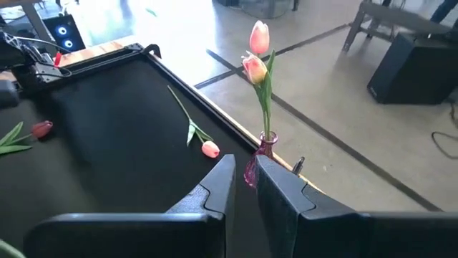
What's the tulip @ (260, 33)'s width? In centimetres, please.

Measured across, the tulip @ (260, 33) comes to 3.2 centimetres.

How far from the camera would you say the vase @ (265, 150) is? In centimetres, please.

Along the camera's viewing axis, the vase @ (265, 150) is 46.7 centimetres out.

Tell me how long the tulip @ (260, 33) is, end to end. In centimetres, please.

Tip to tip, the tulip @ (260, 33) measures about 5.2 centimetres.

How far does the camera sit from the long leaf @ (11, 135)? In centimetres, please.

Seen from the camera, the long leaf @ (11, 135) lies at a depth of 58.8 centimetres.

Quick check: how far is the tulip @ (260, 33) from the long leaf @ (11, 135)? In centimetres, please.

The Euclidean distance from the tulip @ (260, 33) to the long leaf @ (11, 135) measures 66.3 centimetres.

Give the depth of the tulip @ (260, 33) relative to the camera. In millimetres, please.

The range from the camera to the tulip @ (260, 33) is 375 millimetres.

